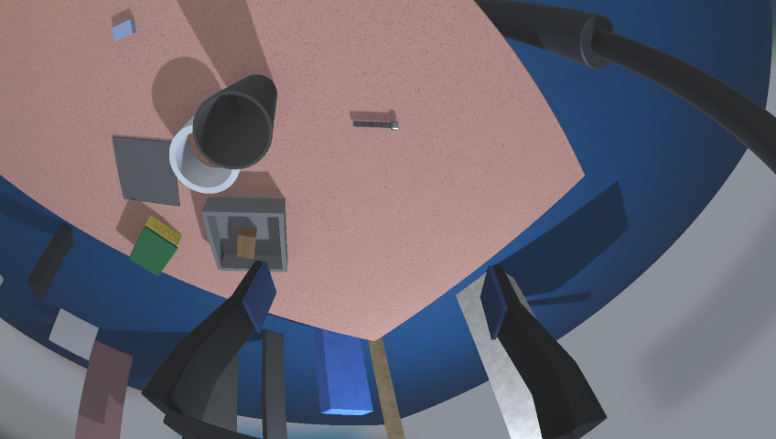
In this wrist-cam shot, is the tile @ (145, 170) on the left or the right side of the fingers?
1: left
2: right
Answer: 1
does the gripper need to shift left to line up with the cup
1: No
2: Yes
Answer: 2
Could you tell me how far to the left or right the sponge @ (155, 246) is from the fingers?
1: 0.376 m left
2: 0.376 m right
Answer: 1
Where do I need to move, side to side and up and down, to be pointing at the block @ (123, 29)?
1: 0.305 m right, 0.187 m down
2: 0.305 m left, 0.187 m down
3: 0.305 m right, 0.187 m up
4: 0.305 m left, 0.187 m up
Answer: 4
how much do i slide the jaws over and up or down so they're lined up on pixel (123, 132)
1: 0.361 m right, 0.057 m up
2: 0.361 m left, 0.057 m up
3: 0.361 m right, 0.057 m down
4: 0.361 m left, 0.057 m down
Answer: 2
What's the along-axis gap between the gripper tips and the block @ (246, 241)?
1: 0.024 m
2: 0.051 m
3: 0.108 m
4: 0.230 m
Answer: 4
